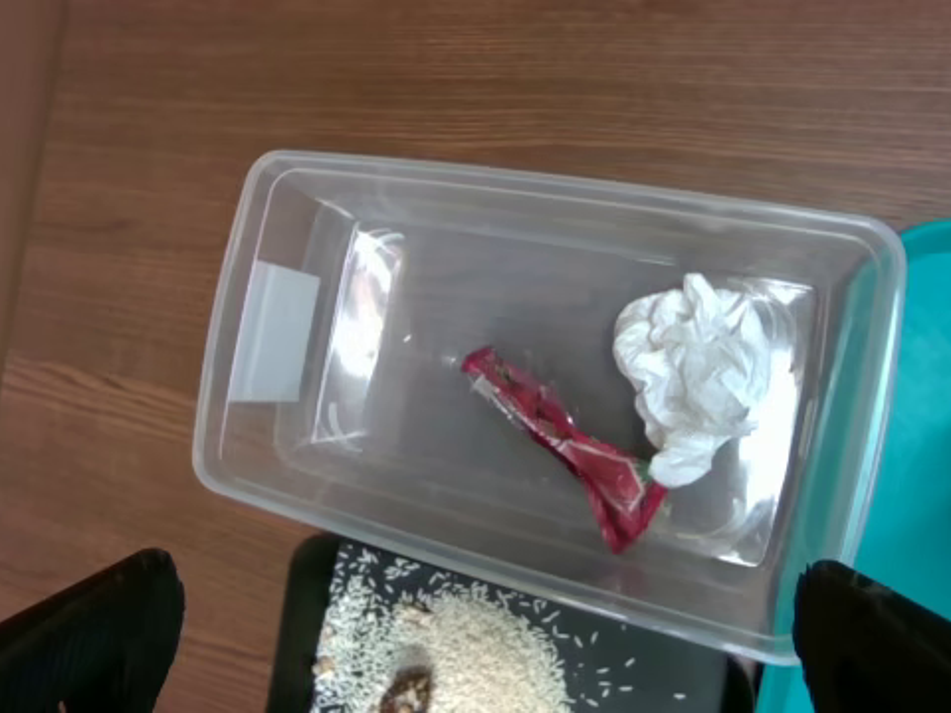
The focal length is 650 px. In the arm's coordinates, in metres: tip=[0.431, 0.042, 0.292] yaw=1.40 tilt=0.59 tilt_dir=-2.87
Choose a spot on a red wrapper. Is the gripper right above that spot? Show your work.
Red wrapper: at (623, 494)
Where the gripper would land: (623, 454)
Offset right in the picture ≈ 0.000 m
Offset up in the picture ≈ -0.021 m
Picture right, in the arm's axes = (cos(yaw), sin(yaw)) = (cos(1.40), sin(1.40)) = (0.170, 0.985)
Picture up, in the arm's axes = (-sin(yaw), cos(yaw)) = (-0.985, 0.170)
Move = offset right · picture right + offset up · picture up = 0.000 · (0.170, 0.985) + (-0.021) · (-0.985, 0.170) = (0.021, -0.004) m
New position = tip + move = (0.431, 0.042) + (0.021, -0.004) = (0.452, 0.038) m
Length of the move = √(0.021² + (-0.004)²) = 0.021 m
Lined up (within 0.02 m)? 0.021 ≥ 0.02, so no
